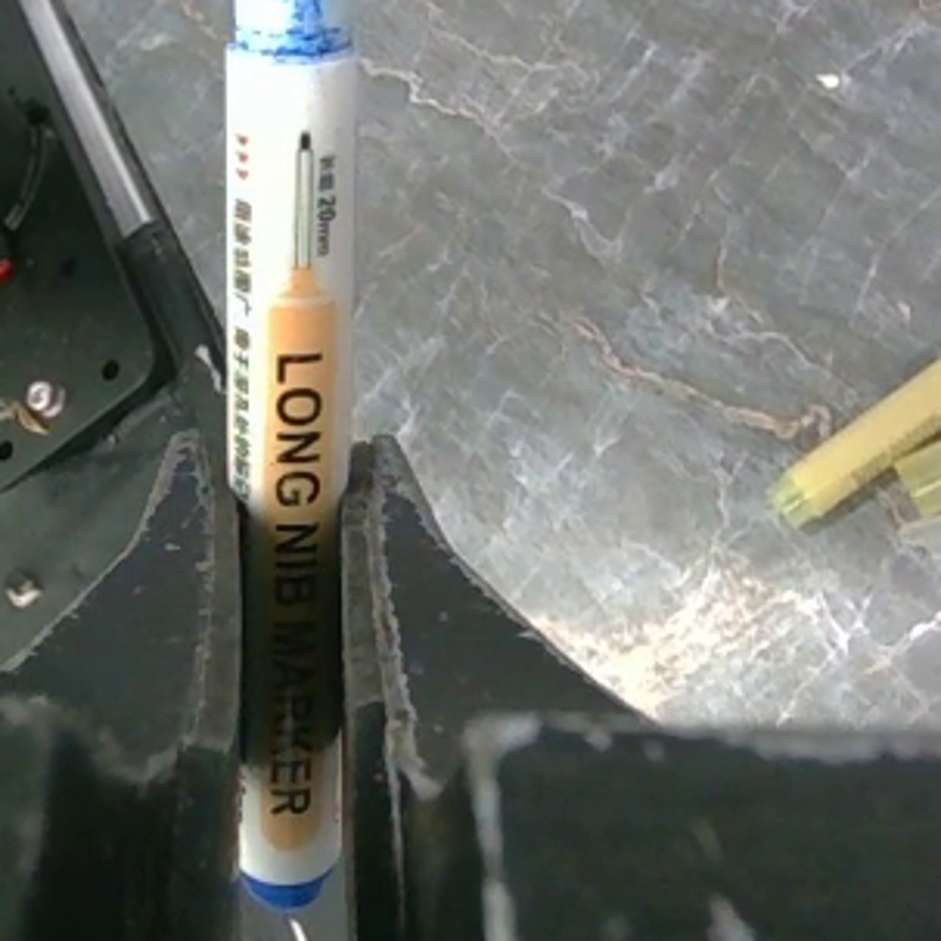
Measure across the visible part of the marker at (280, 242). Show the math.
Physical size ≈ 1.0 cm
Edges: (231, 242), (352, 242)
Size in pixels = 352 − 231 = 121 px
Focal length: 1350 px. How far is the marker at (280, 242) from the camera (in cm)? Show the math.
Depth = focal length × physical size / size in pixels = 1350 × 1.0 / 121 = 11.2 cm
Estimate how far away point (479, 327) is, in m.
0.33
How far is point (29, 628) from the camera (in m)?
0.36
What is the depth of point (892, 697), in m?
0.26
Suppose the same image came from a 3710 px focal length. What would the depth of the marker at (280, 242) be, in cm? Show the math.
Depth = focal length × physical size / size in pixels = 3710 × 1.0 / 121 = 30.7 cm
